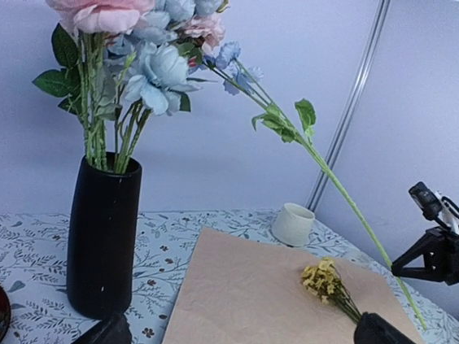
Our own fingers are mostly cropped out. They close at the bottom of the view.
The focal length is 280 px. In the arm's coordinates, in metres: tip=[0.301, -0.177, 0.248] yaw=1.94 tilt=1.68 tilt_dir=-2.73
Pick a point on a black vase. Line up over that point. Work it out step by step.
Black vase: pixel (103, 215)
Where the gripper would land: below the image
Gap right in the image ≈ -0.129 m
Gap up in the image ≈ 0.171 m
Image right, in the arm's axes = (cos(yaw), sin(yaw)) = (cos(1.94), sin(1.94)) = (-0.361, 0.933)
Image up, in the arm's axes = (-sin(yaw), cos(yaw)) = (-0.933, -0.361)
Move = gap right · image right + gap up · image up = -0.129 · (-0.361, 0.933) + 0.171 · (-0.933, -0.361) = (-0.113, -0.182) m
Target = tip + move = (0.301, -0.177) + (-0.113, -0.182) = (0.188, -0.359) m
Length of the move = √((-0.113)² + (-0.182)²) = 0.214 m
Lined up to begin with (within 0.02 m)? 0.214 ≥ 0.02, so no
